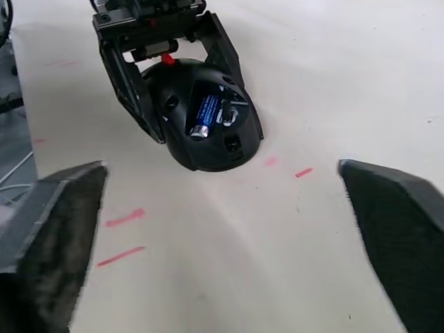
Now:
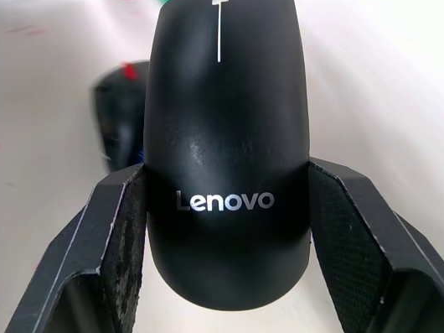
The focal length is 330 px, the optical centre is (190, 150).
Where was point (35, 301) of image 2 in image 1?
on the gripper
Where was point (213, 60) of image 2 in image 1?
moved
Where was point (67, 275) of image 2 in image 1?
on the gripper
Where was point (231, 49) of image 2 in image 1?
moved
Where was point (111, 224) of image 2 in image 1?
on the gripper
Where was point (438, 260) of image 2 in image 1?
on the gripper
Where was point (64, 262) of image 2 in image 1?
on the gripper
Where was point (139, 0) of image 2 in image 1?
hidden
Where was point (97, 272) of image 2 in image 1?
on the gripper
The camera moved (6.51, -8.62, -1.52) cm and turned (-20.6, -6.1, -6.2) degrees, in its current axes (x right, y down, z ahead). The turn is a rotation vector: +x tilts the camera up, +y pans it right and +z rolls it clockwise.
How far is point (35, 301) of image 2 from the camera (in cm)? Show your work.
Match in image 1: it moves with the camera, so can't triangulate
Estimated depth ≈ 5.4 cm
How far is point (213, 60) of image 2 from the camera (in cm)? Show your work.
Match in image 1: it moved, so can't triangulate
Estimated depth ≈ 9.1 cm
